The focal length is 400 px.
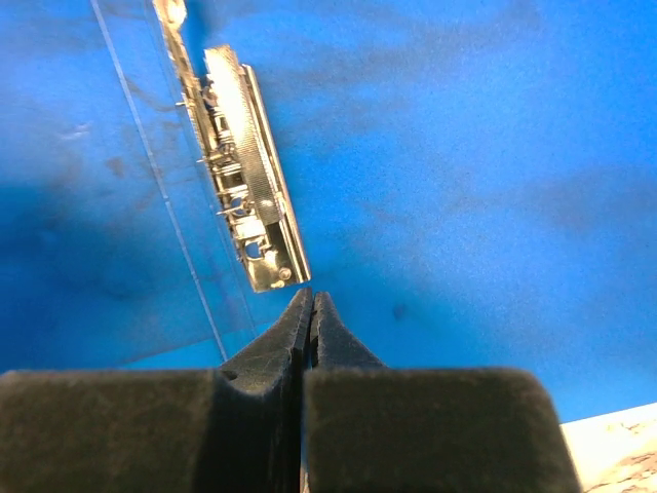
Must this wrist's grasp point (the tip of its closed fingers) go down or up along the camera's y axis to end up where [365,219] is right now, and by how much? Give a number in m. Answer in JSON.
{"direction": "up", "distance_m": 0.034}

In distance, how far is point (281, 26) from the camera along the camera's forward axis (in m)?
0.169

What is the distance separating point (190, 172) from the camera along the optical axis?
181 mm

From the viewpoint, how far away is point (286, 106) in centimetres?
17.8

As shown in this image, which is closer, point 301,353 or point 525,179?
point 301,353

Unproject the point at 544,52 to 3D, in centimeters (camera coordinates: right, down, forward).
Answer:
(9.8, -9.1, 18.4)

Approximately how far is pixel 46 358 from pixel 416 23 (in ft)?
0.774

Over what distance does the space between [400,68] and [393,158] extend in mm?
40

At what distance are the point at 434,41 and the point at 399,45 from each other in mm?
16

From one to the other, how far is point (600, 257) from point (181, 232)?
0.217 meters

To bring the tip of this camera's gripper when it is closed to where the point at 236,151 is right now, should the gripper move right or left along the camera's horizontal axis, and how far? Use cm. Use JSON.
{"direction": "left", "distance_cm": 3.3}

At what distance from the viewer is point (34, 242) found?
182mm

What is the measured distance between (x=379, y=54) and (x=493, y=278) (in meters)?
0.125

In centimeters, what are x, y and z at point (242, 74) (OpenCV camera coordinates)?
(-3.5, -6.8, 15.6)

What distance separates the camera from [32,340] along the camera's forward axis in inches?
7.61

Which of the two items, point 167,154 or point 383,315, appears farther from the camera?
point 383,315

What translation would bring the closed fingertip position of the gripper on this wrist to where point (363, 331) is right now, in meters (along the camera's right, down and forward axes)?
(0.023, 0.023, 0.062)

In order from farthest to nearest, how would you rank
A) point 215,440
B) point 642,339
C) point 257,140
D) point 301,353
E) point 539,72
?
point 642,339 > point 539,72 > point 257,140 > point 301,353 > point 215,440

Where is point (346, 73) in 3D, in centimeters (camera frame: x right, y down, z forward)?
(0.6, -7.8, 17.7)

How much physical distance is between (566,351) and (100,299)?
25.1cm

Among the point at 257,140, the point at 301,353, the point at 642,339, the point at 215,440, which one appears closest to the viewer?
the point at 215,440

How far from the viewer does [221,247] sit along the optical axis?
19.1 centimetres

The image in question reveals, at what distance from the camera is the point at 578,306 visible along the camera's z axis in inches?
8.71

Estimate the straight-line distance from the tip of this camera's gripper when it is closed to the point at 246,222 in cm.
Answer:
5.7

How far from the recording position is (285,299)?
20.1 cm

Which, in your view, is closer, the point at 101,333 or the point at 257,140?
the point at 257,140

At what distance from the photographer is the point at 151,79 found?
0.555 ft
